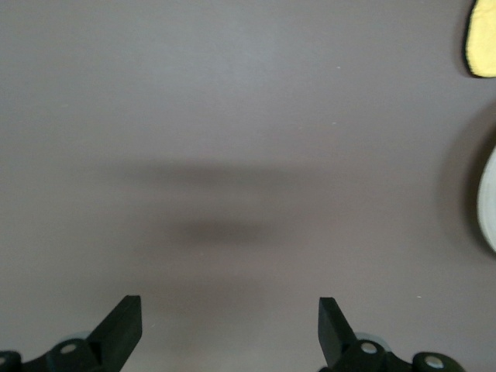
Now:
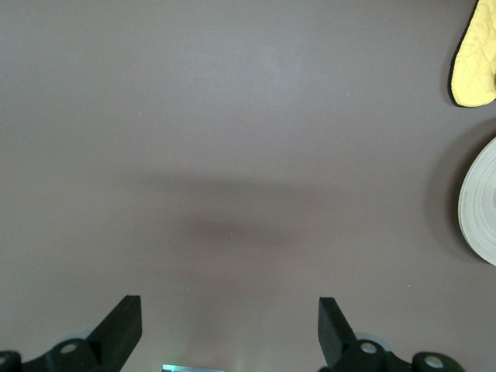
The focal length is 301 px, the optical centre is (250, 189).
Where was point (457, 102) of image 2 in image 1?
[474, 72]
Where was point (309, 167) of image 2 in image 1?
[295, 163]
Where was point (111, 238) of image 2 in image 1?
[45, 271]
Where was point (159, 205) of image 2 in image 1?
[105, 225]
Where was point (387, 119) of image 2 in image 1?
[388, 98]
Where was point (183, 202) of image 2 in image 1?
[136, 219]
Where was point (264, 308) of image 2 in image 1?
[250, 339]
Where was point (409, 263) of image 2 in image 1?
[420, 272]
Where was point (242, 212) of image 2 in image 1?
[214, 226]
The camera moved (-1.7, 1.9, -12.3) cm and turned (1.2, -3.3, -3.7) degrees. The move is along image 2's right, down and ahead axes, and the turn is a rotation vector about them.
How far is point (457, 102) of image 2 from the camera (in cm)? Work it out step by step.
In image 1: (474, 72)
Lens distortion: small
With the camera's turn undone = (474, 72) rotated by (-1.2, 3.3, 3.7) degrees = (508, 90)
Shift in x = 508 - 457 = 51 px
Pixels from centre = 508 - 250 = 258 px
Depth = (focal length × move right - pixels from centre × move ahead) / shift = (301 × (-1.7) - 258 × (-12.3)) / 51 = (-511.7 - (-3173.4)) / 51 = 2661.7 / 51 = 52.2 cm
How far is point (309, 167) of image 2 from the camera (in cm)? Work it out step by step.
In image 1: (295, 163)
Lens distortion: small
With the camera's turn undone = (295, 163) rotated by (-1.2, 3.3, 3.7) degrees = (314, 173)
Shift in y = 173 - 167 = 6 px, too small to triangulate
Estimated depth ≈ 56.1 cm
